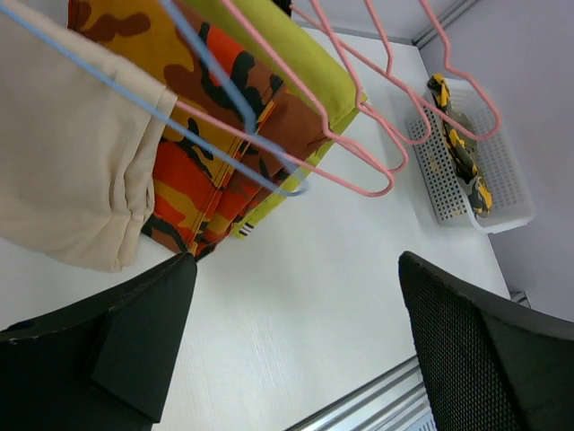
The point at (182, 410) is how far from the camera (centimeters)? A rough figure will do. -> Depth: 44 centimeters.
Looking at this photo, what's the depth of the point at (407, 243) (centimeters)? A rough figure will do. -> Somewhere near 72 centimeters.
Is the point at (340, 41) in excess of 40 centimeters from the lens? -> Yep
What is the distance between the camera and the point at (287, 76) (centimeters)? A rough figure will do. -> About 36 centimeters from the camera.
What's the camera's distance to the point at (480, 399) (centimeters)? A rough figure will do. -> The point at (480, 399) sits about 8 centimeters away.
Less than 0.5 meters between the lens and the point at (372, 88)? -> Nope
